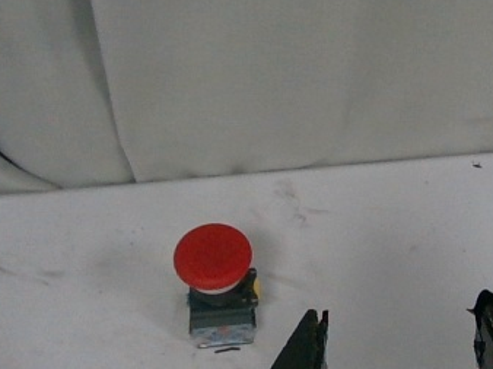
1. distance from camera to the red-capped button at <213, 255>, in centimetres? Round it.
About 29 centimetres.
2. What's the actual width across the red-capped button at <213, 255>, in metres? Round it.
I'd estimate 0.04 metres.
